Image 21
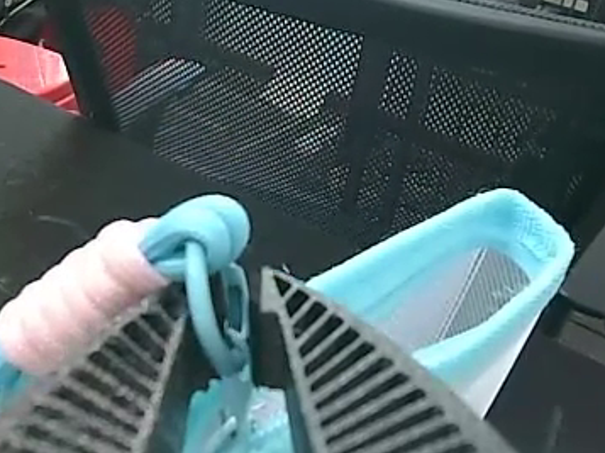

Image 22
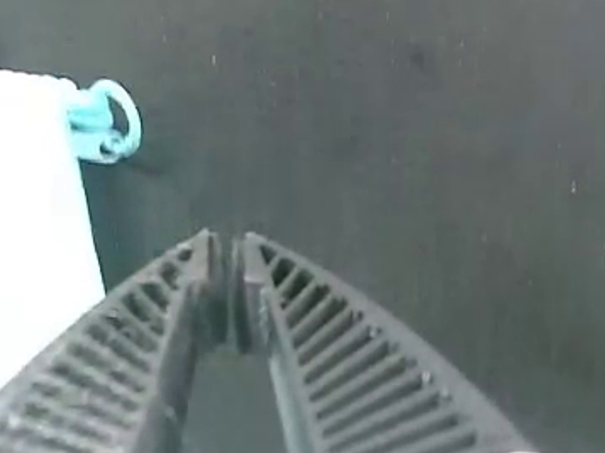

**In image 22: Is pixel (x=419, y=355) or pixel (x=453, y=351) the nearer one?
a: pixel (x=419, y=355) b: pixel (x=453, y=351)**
a

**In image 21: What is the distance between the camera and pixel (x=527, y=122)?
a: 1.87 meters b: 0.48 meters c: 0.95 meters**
b

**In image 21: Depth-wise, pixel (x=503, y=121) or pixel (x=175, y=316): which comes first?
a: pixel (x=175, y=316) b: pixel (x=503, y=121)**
a

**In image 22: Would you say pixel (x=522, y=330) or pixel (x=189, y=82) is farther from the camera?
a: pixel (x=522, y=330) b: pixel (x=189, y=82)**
b

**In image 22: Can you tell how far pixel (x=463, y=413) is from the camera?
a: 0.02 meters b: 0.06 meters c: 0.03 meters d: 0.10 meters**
d

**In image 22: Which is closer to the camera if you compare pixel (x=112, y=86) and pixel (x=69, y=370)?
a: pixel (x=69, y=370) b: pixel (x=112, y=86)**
a

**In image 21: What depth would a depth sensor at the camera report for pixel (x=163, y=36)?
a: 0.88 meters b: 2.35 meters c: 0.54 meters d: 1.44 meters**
c

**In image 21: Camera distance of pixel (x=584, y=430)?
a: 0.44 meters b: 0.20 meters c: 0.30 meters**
a

